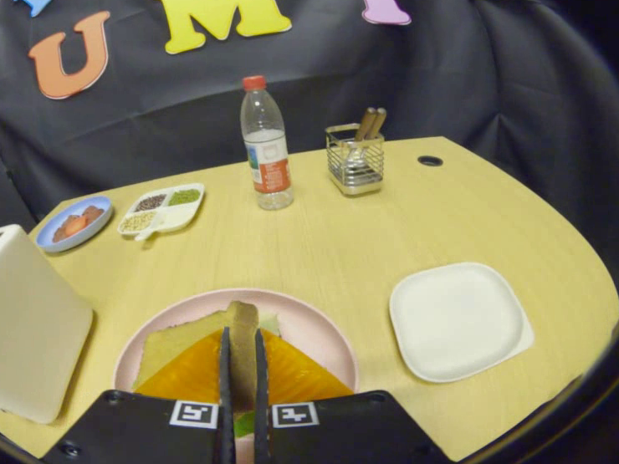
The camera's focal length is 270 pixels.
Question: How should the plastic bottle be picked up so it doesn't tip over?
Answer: Grip it gently around the middle

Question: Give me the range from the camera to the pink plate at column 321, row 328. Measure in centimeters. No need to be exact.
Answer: 23 cm

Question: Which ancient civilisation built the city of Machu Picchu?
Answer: The Inca built Machu Picchu in the 15th century.

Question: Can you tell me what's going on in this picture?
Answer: A gripper holds a piece of food over a pink plate on a light wooden table, with a bottle, a wire basket and other dishes around it.

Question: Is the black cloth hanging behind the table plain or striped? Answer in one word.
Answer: Plain

